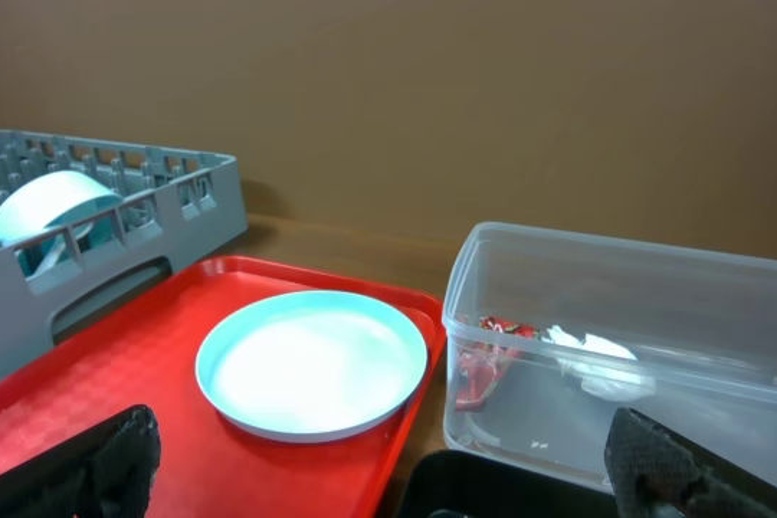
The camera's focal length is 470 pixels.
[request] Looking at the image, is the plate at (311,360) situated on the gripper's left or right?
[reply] left
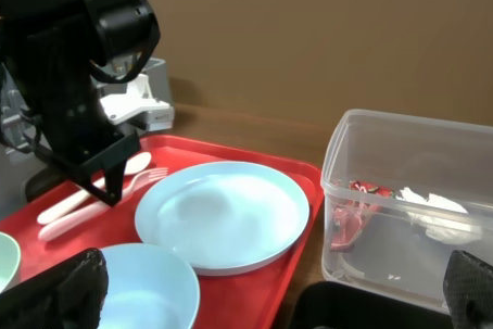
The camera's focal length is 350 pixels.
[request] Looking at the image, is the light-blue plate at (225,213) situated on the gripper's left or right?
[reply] left
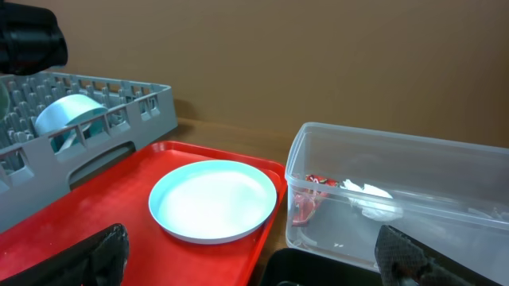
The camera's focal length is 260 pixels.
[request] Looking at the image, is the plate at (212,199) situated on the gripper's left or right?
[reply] left
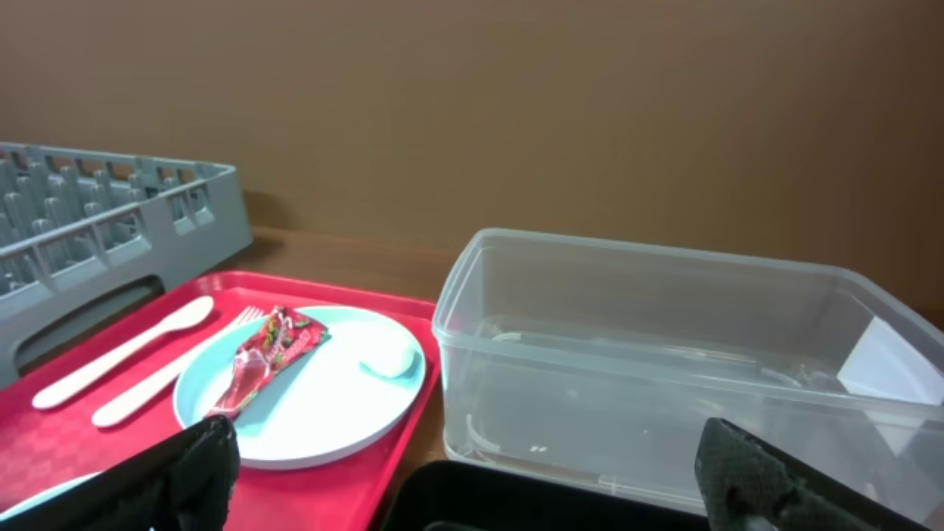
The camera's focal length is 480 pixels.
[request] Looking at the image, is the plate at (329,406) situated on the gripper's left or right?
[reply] left
